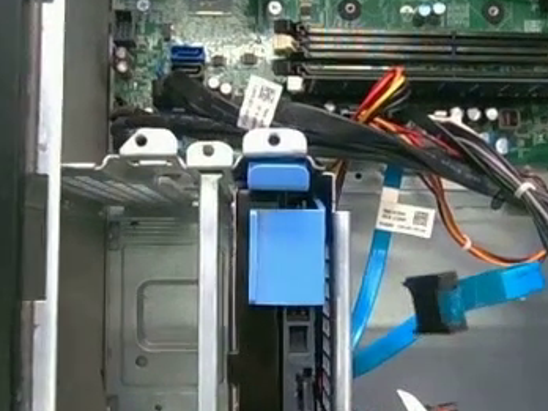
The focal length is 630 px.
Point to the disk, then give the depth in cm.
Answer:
(288, 254), 17.0 cm

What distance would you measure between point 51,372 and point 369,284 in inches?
5.76

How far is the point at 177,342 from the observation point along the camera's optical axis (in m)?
0.318

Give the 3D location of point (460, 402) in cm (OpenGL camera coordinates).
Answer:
(9.7, -10.3, -32.4)

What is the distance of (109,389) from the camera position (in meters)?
0.315

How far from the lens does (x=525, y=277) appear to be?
170mm

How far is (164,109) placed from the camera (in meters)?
0.290

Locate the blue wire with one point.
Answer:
(459, 296)

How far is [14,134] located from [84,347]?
0.467 feet

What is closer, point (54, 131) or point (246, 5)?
point (54, 131)

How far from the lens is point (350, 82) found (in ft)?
0.972

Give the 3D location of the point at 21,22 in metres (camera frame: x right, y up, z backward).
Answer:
(-0.063, 0.045, -0.155)

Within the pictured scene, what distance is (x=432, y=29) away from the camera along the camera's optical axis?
0.319 meters

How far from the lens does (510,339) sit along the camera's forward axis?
12.86 inches

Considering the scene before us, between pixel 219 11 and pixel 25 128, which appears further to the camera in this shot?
pixel 219 11

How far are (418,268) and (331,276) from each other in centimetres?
15.9

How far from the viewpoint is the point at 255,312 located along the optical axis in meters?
0.173

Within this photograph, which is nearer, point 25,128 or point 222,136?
point 25,128

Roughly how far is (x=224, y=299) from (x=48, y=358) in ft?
0.157
